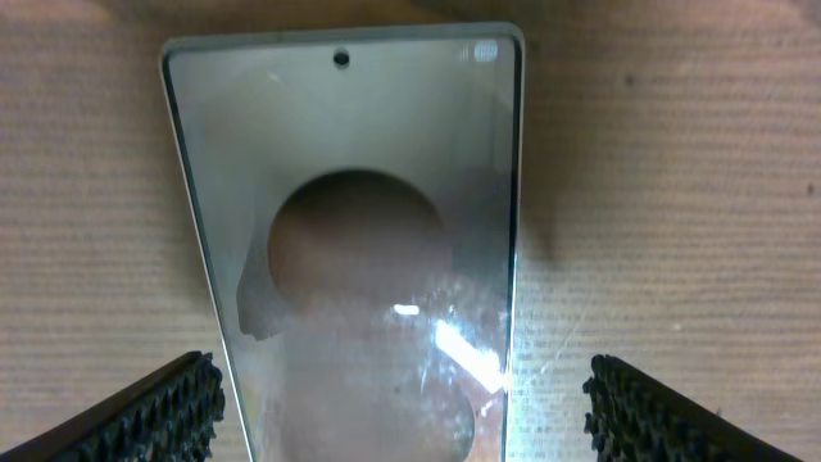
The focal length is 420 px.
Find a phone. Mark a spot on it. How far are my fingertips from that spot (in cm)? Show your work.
Where the fingertips would meet: at (410, 379), depth ≈ 9.5 cm
Phone: at (349, 127), depth ≈ 9.4 cm
Forward = object depth - fingertip depth = 9.4 - 9.5 = -0.1 cm
Right of the fingertips ≈ -1.4 cm
Down from the fingertips ≈ -5.7 cm
Total distance = sqrt(forward^2 + right^2 + down^2) = sqrt((-0.1)^2 + (-1.4)^2 + (-5.7)^2) = 5.9 cm
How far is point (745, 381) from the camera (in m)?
0.135
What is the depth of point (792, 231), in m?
0.118
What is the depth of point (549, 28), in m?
0.097
